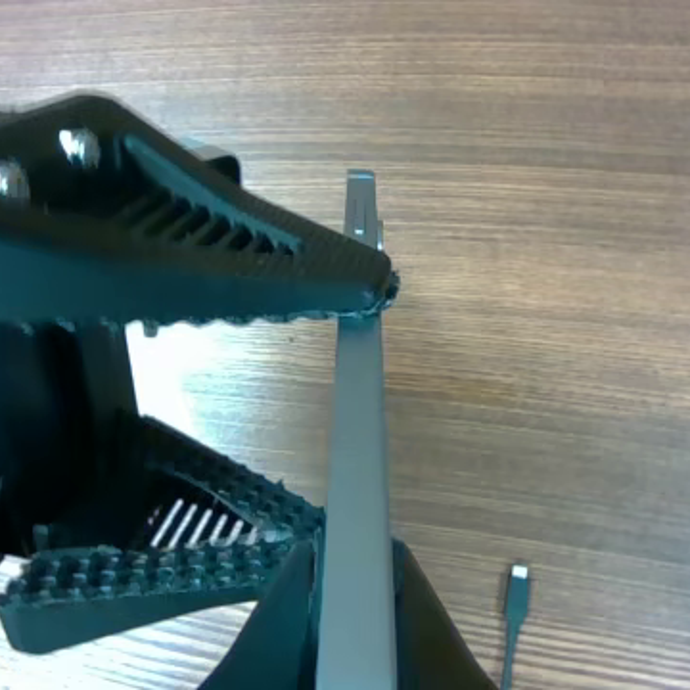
Operator: How distant is the grey bar @ 355,662 from the gripper fingertips? Use cm. Leave out the unit.
Robot: 2.8
